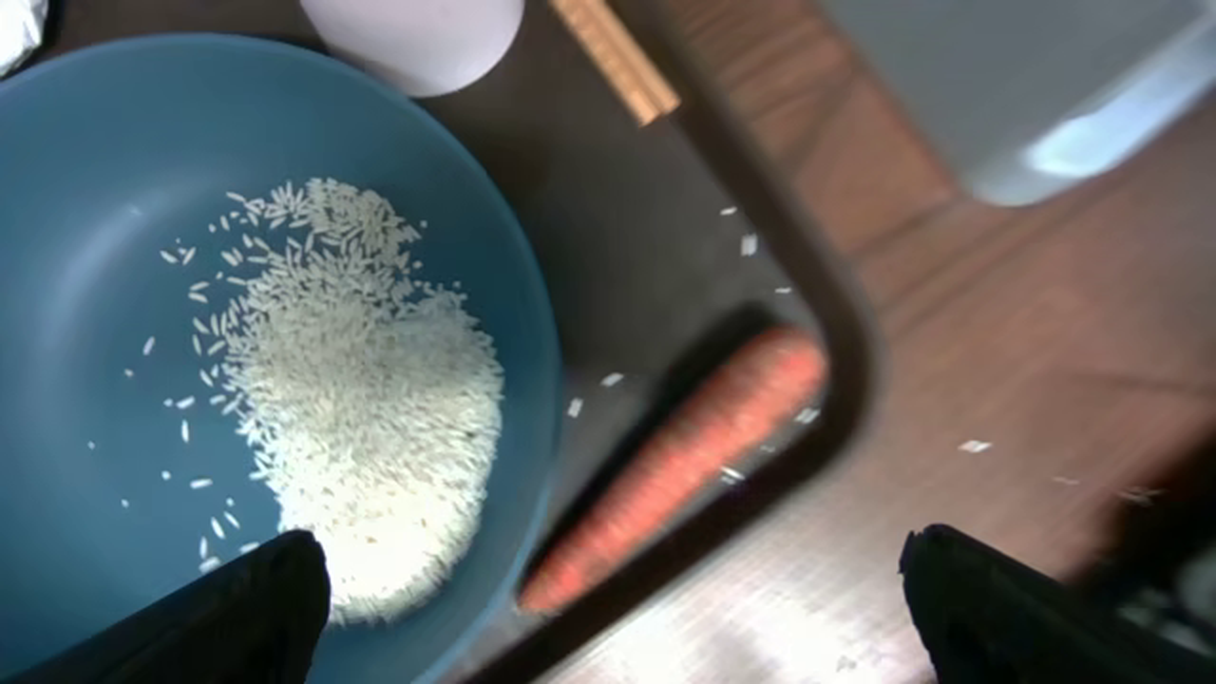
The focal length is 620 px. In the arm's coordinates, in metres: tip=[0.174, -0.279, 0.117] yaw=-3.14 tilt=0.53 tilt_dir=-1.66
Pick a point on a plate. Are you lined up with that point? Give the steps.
Plate: at (114, 227)
Where the gripper would land: (589, 463)
Gap right in the image ≈ -0.159 m
Gap up in the image ≈ 0.077 m
Image right, in the arm's axes = (cos(yaw), sin(yaw)) = (cos(-3.14), sin(-3.14)) = (-1.000, -0.002)
Image up, in the arm's axes = (-sin(yaw), cos(yaw)) = (0.002, -1.000)
Move = gap right * image right + gap up * image up = -0.159 * (-1.000, -0.002) + 0.077 * (0.002, -1.000) = (0.159, -0.077) m
Target = tip + move = (0.174, -0.279) + (0.159, -0.077) = (0.333, -0.356) m
Length of the move = sqrt(0.159^2 + (-0.077)^2) = 0.177 m
Lined up (within 0.02 m)? 0.177 >= 0.02, so no
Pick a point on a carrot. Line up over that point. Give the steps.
Carrot: at (677, 466)
Where the gripper would land: (589, 463)
Gap right in the image ≈ 0.028 m
Gap up in the image ≈ 0.002 m
Image right, in the arm's axes = (cos(yaw), sin(yaw)) = (cos(-3.14), sin(-3.14)) = (-1.000, -0.002)
Image up, in the arm's axes = (-sin(yaw), cos(yaw)) = (0.002, -1.000)
Move = gap right * image right + gap up * image up = 0.028 * (-1.000, -0.002) + 0.002 * (0.002, -1.000) = (-0.028, -0.002) m
Target = tip + move = (0.174, -0.279) + (-0.028, -0.002) = (0.146, -0.281) m
Length of the move = sqrt((-0.028)^2 + (-0.002)^2) = 0.028 m
Lined up before moving (within 0.02 m)? 0.028 >= 0.02, so no
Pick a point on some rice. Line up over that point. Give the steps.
Rice: at (361, 398)
Where the gripper would land: (589, 463)
Gap right in the image ≈ -0.077 m
Gap up in the image ≈ 0.022 m
Image right, in the arm's axes = (cos(yaw), sin(yaw)) = (cos(-3.14), sin(-3.14)) = (-1.000, -0.002)
Image up, in the arm's axes = (-sin(yaw), cos(yaw)) = (0.002, -1.000)
Move = gap right * image right + gap up * image up = -0.077 * (-1.000, -0.002) + 0.022 * (0.002, -1.000) = (0.077, -0.022) m
Target = tip + move = (0.174, -0.279) + (0.077, -0.022) = (0.251, -0.301) m
Length of the move = sqrt(0.077^2 + (-0.022)^2) = 0.080 m
Lined up before moving (within 0.02 m)? 0.080 >= 0.02, so no
